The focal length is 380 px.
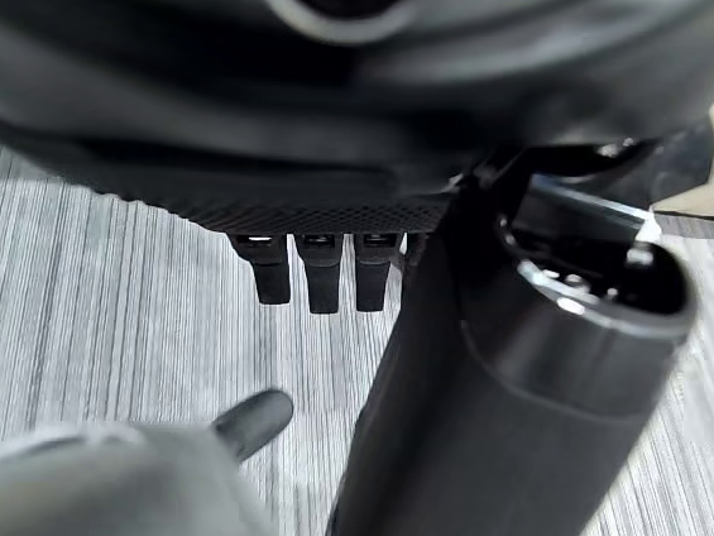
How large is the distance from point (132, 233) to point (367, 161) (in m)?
0.61

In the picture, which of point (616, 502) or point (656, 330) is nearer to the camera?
point (656, 330)

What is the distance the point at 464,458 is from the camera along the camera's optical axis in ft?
0.21

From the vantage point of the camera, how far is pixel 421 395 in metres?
0.07

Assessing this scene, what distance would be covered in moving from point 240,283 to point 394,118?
0.58 m

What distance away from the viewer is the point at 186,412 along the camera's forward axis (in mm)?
540

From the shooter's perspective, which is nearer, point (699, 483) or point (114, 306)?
point (114, 306)

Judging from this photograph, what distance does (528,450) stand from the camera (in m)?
0.06

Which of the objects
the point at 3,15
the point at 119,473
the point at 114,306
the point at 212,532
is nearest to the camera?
the point at 3,15

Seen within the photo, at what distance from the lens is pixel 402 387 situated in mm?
74

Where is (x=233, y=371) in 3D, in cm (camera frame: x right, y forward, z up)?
(-18.5, 57.1, -15.4)

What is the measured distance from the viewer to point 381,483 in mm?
77

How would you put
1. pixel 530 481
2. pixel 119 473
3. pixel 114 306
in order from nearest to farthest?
pixel 530 481 → pixel 119 473 → pixel 114 306

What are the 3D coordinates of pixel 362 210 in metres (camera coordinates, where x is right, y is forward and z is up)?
(0.001, 0.079, 0.012)

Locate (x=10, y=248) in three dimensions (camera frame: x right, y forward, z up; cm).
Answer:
(-47.4, 52.6, 2.7)

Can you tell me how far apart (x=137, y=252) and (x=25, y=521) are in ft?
1.88

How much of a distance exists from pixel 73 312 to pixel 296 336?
0.31m

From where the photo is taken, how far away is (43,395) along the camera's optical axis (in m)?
0.50

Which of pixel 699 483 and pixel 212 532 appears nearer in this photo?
pixel 212 532

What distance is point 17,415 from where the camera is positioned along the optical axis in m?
0.49

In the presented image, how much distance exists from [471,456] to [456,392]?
1.1 centimetres

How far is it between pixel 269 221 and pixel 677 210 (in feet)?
3.86

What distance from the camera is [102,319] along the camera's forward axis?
538mm
